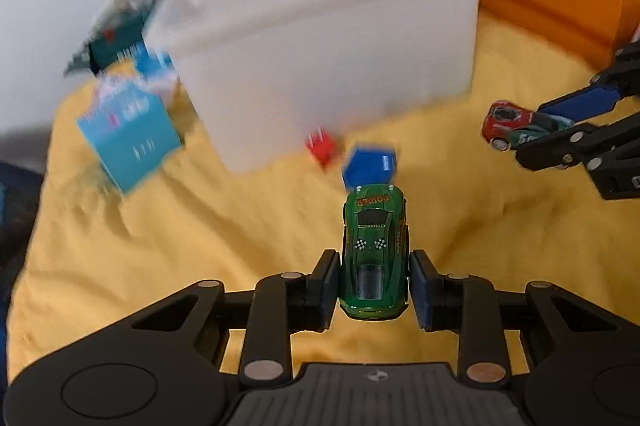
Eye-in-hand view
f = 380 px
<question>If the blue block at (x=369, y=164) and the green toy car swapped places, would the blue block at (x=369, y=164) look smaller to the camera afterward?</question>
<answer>no</answer>
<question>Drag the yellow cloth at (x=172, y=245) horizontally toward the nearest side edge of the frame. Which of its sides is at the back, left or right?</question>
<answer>right</answer>
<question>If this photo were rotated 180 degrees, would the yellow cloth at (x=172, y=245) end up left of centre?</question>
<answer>no</answer>
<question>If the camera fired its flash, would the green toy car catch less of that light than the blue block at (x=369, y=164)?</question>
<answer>no</answer>
